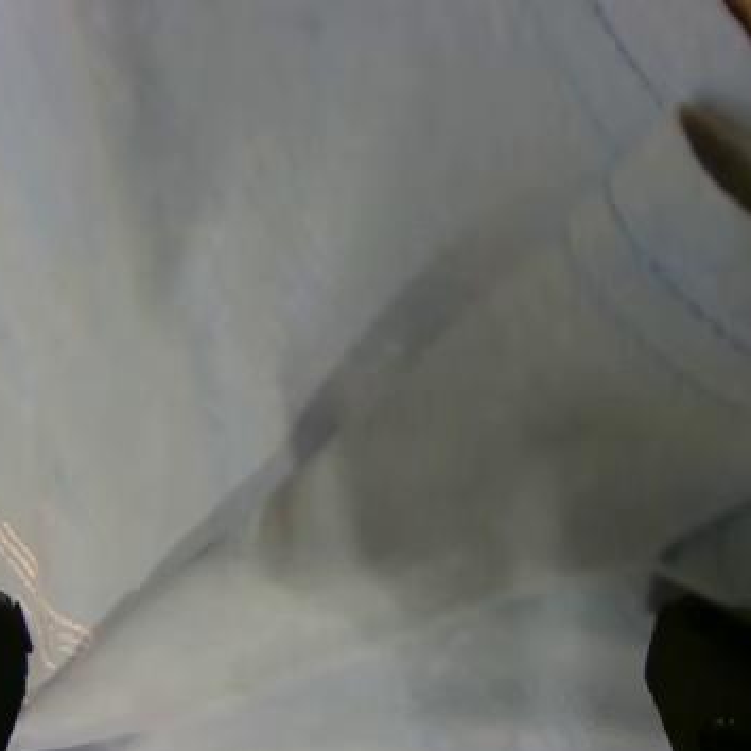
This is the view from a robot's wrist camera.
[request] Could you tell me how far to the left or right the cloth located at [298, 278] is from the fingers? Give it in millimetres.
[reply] left by 7
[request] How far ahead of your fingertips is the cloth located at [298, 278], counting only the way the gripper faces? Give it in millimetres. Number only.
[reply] 44
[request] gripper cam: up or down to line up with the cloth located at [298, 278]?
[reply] up
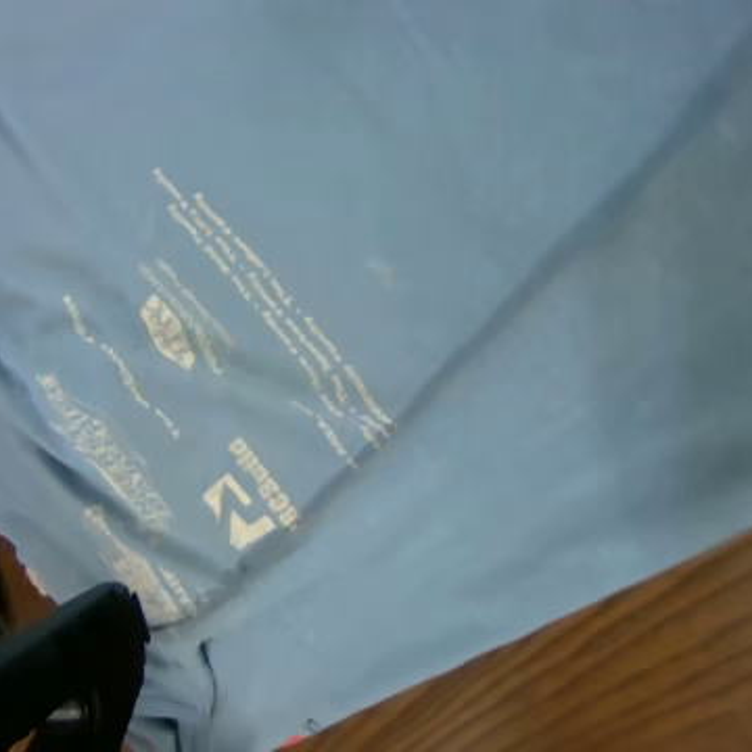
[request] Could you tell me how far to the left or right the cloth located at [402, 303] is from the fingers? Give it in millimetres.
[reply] left by 21
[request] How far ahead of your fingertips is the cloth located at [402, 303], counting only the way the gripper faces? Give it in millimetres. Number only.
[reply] 157
